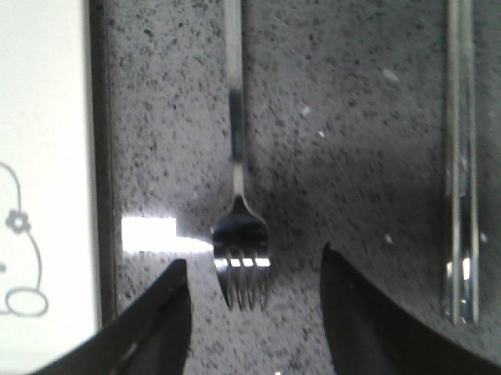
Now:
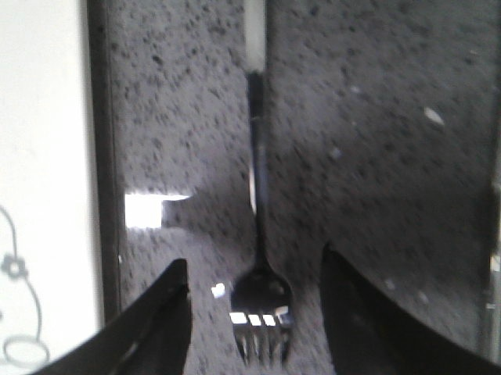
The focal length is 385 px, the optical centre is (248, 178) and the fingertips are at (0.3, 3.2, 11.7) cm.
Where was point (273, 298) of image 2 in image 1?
[251, 236]
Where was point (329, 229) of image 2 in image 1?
[302, 179]
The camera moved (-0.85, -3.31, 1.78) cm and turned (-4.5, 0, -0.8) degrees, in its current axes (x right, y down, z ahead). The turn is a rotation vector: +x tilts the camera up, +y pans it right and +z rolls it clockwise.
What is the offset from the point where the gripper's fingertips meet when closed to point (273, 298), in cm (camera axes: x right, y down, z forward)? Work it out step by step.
In image 1: (251, 236)
Lens distortion: small
Without the rotation = (251, 236) rotated by (4.5, 0, 0.8) degrees = (250, 205)
Shift in y = 205 - 298 = -93 px
Pixels from centre = 205 - 178 = 27 px
Depth = (focal length × move down - pixels from centre × move ahead) / shift = (385 × (-3.31) - 27 × 1.78) / (-93) = (-1274.35 - 48.06) / (-93) = -1322.41 / (-93) = 14.2 cm
Right of the camera = (x - centre x) × depth / focal length = (273 - 248) × 14.2 / 385 = 0.9 cm
Down from the camera = (y - centre y) × depth / focal length = (298 - 178) × 14.2 / 385 = 4.4 cm
Offset = (right, down, depth) - fingertips = (0.9, 4.4, 14.2) - (0.3, 3.2, 11.7) = (0.6, 1.2, 2.5) cm
Between the fingers? no
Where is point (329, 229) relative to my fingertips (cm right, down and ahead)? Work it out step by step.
In image 1: (302, 179)
Lens distortion: small
Without the rotation = (302, 179) rotated by (4.5, 0, 0.8) degrees = (302, 149)
Shift in y = 149 - 229 = -80 px
Pixels from centre = 149 - 178 = -29 px
Depth = (focal length × move down - pixels from centre × move ahead) / shift = (385 × (-3.31) - (-29) × 1.78) / (-80) = (-1274.35 - (-51.62)) / (-80) = -1222.73 / (-80) = 15.3 cm
Right of the camera = (x - centre x) × depth / focal length = (329 - 248) × 15.3 / 385 = 3.2 cm
Down from the camera = (y - centre y) × depth / focal length = (229 - 178) × 15.3 / 385 = 2.0 cm
Offset = (right, down, depth) - fingertips = (3.2, 2.0, 15.3) - (0.3, 3.2, 11.7) = (2.9, -1.2, 3.6) cm
Between the fingers? no
